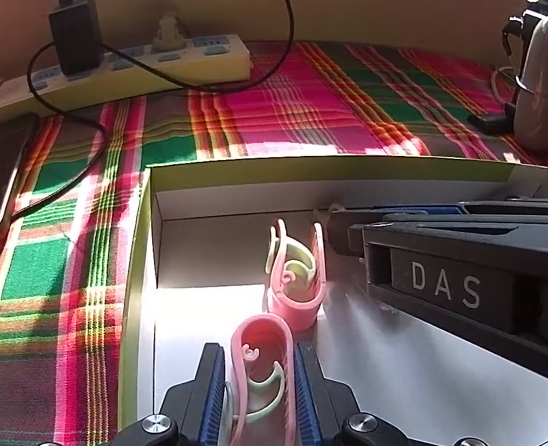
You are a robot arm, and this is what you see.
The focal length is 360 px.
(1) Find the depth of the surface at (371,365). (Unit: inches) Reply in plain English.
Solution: The depth of the surface at (371,365) is 5 inches.
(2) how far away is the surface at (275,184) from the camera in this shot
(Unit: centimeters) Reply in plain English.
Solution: The surface at (275,184) lies at roughly 17 centimeters from the camera.
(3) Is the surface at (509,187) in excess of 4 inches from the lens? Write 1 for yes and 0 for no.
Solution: 1
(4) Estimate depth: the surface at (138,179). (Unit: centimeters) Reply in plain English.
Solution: Relative to the camera, the surface at (138,179) sits at a depth of 20 centimeters.
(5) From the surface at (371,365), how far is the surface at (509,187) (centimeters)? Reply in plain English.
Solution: The distance separating the surface at (371,365) and the surface at (509,187) is roughly 15 centimeters.
